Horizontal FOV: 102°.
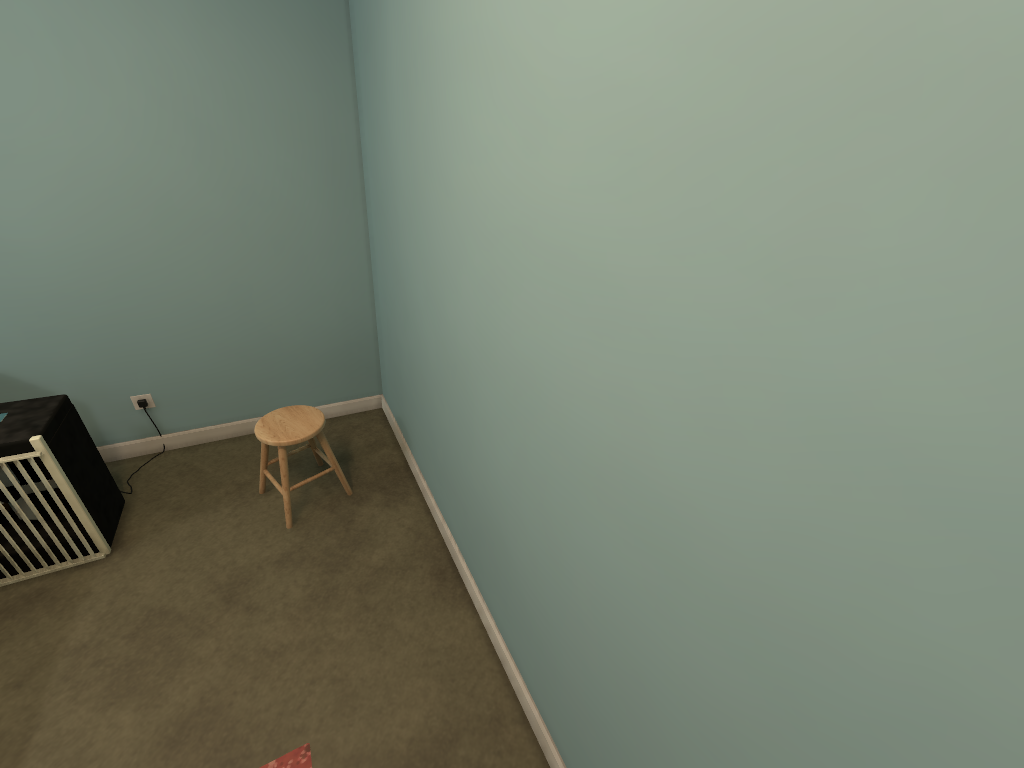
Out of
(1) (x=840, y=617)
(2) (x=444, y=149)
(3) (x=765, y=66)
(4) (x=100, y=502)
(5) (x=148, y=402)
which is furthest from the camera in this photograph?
(5) (x=148, y=402)

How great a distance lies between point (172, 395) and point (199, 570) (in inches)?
39.47

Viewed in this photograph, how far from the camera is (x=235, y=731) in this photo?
1285mm

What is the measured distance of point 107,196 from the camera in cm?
173.5

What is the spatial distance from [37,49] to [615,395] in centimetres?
235.4

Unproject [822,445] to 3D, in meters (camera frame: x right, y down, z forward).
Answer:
(0.334, 0.066, 0.444)

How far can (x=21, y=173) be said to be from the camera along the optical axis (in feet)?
5.231

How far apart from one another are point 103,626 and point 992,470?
2.363 m

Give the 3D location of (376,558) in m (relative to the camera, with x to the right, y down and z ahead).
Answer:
(-0.604, 0.777, 1.844)

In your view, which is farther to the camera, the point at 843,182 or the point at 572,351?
the point at 572,351

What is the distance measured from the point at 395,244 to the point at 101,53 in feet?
4.020

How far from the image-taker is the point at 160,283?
1.958 m

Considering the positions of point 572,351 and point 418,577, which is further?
point 418,577

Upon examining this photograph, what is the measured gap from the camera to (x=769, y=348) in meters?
0.476

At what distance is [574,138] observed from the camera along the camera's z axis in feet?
2.296

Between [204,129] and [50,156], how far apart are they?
54.4cm

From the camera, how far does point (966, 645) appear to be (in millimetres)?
369

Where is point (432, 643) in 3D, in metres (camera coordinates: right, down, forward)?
(-0.299, 0.975, 1.555)

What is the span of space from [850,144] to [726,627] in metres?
0.614

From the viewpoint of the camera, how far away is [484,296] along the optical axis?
1.122 m

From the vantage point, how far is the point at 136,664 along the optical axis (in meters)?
1.417

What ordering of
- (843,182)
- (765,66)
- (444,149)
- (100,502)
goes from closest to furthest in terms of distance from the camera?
1. (843,182)
2. (765,66)
3. (444,149)
4. (100,502)

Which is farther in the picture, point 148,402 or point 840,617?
point 148,402
